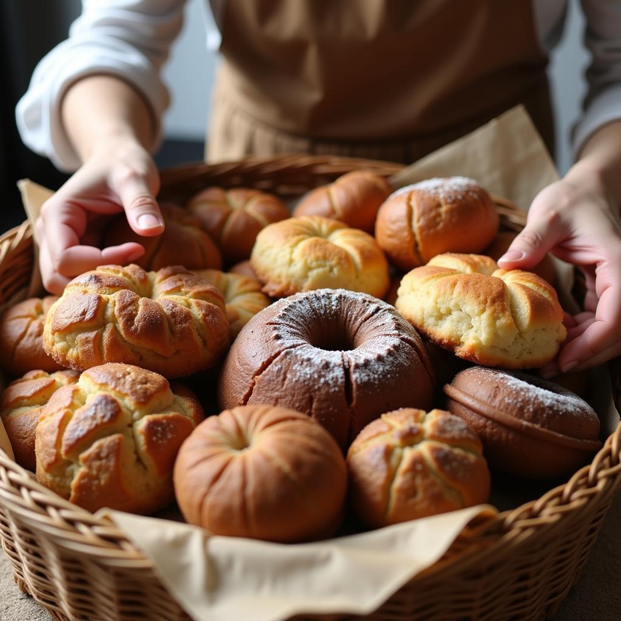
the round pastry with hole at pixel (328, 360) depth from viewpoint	592 millimetres
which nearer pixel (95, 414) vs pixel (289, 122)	pixel (95, 414)
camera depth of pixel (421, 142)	868 millimetres
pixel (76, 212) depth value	700 millimetres
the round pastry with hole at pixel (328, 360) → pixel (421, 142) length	336 millimetres
